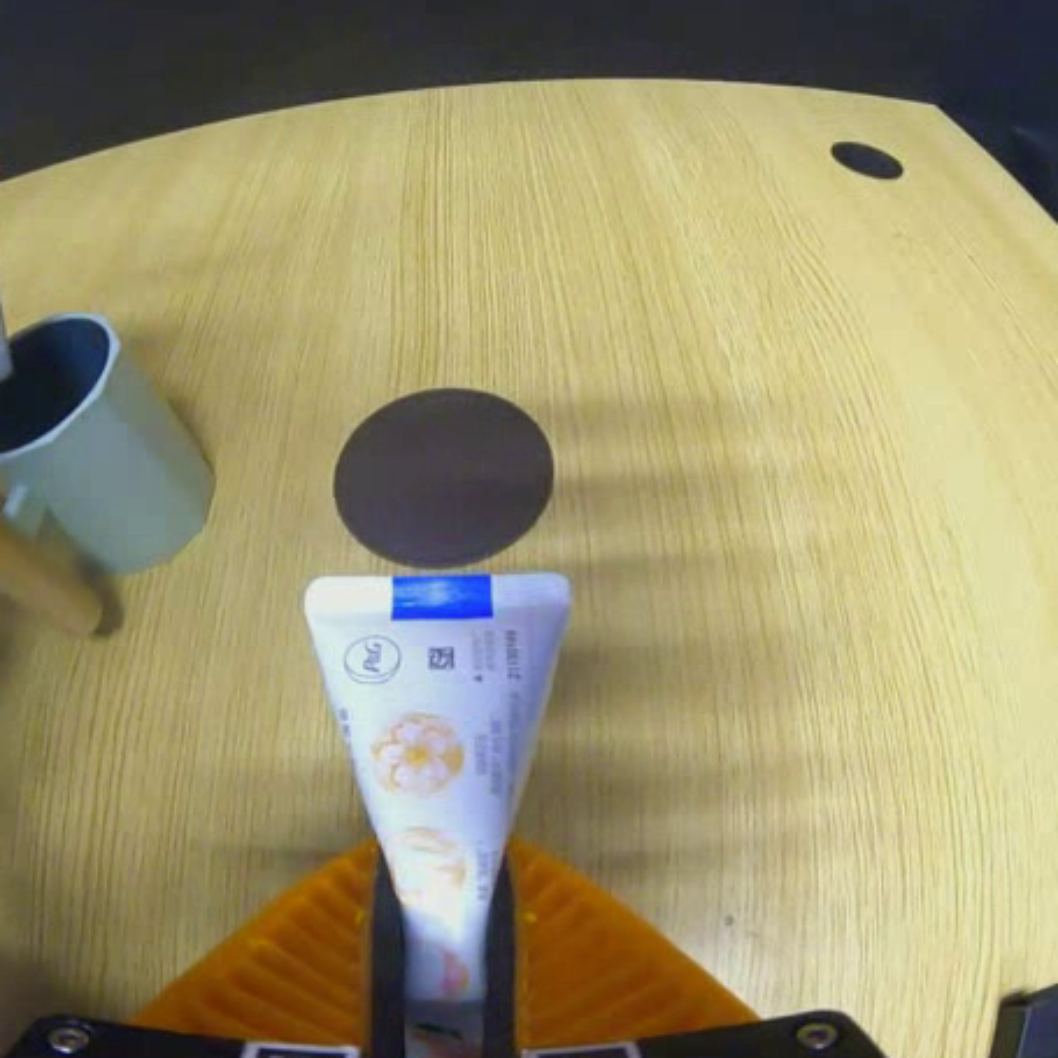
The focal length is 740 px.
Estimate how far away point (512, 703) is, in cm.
11.8
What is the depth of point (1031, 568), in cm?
22.2
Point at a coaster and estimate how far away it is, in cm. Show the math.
Position in the image: (442, 475)
Edge pixels: (333, 479), (554, 479)
Size in the image = 554 − 333 = 221 px
Real size ≈ 8.5 cm
Depth = focal length × real size / size in the image = 740 × 8.5 / 221 = 28.5 cm
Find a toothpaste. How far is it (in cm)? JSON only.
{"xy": [438, 701], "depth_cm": 11.9}
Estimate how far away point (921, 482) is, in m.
0.251
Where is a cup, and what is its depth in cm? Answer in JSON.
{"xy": [89, 459], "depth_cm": 22.2}
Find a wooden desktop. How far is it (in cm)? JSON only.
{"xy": [798, 610], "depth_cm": 23.3}
